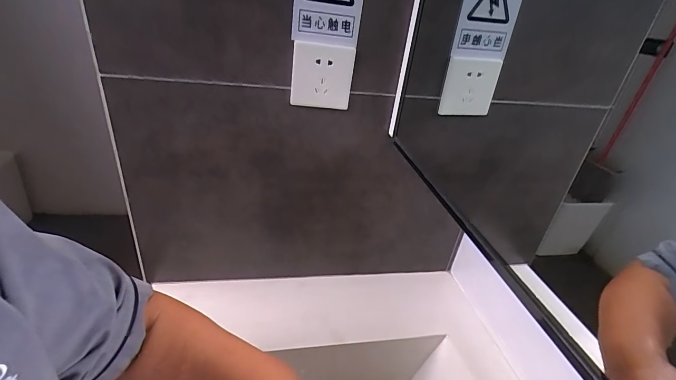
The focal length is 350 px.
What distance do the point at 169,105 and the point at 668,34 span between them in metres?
2.080

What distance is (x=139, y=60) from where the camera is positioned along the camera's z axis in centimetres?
44.6

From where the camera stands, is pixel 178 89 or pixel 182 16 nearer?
pixel 182 16

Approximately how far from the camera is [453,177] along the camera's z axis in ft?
1.996

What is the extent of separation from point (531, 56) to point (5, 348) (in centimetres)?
63.5

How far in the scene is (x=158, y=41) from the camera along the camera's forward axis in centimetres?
43.2

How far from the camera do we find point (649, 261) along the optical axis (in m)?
0.458

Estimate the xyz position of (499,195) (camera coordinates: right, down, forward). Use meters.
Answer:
(0.299, 0.010, 0.640)

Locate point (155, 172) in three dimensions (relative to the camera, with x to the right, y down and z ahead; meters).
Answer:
(-0.269, -0.025, 0.511)

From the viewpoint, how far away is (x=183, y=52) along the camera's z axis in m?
0.439

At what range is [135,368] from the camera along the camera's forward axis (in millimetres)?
299

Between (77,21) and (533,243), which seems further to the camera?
(533,243)

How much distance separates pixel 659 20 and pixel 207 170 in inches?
77.53

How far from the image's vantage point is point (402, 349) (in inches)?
23.10

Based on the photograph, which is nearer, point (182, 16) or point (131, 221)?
point (182, 16)

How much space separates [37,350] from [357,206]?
1.474 feet

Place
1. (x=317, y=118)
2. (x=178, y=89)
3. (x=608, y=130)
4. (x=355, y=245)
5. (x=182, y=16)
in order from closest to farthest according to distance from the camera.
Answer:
1. (x=182, y=16)
2. (x=178, y=89)
3. (x=317, y=118)
4. (x=355, y=245)
5. (x=608, y=130)

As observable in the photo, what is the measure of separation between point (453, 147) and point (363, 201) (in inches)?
6.89

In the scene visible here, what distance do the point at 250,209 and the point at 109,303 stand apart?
307mm

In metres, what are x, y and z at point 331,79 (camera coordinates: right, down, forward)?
(-0.008, -0.150, 0.468)

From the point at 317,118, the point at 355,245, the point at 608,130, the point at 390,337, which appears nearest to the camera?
the point at 317,118

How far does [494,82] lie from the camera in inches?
20.59

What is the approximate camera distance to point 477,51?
0.494 meters
